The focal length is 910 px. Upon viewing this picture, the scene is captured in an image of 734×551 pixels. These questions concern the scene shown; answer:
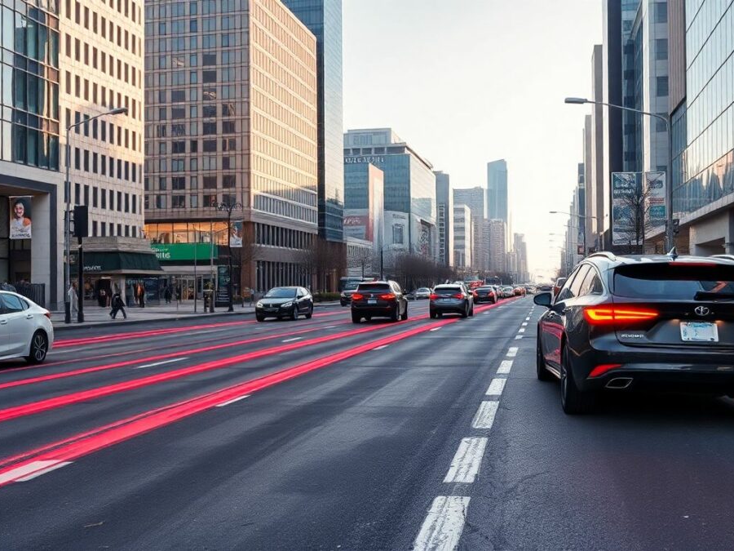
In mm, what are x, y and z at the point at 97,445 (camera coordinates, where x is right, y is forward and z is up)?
(-2328, 7805, -1465)

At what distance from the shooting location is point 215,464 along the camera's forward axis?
6893mm

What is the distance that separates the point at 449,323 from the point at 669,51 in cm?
4085

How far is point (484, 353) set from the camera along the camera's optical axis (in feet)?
60.4

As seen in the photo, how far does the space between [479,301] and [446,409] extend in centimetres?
6433

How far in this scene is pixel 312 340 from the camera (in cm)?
2359

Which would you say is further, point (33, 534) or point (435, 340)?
point (435, 340)

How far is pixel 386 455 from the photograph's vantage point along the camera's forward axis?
7.22m

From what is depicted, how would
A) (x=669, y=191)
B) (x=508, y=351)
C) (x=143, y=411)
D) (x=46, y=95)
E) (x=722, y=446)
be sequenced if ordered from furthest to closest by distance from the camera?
(x=46, y=95) > (x=669, y=191) > (x=508, y=351) > (x=143, y=411) > (x=722, y=446)

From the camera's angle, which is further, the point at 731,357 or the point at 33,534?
the point at 731,357

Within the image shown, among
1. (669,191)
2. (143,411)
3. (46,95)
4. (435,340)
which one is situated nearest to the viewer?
(143,411)

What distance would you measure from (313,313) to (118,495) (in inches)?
1892

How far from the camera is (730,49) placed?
41070 millimetres

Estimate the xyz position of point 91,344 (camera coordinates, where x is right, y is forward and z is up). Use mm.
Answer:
(-7375, 24212, -1836)

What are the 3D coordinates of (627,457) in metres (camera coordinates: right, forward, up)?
(2.05, 7.15, -1.43)

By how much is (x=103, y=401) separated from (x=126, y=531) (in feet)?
20.4

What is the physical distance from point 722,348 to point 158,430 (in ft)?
17.3

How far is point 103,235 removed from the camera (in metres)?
75.6

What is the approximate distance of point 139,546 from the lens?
4.72 metres

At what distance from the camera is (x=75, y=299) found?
48.7 m

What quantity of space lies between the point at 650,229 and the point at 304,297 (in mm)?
31844

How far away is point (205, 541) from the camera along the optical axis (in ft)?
15.8
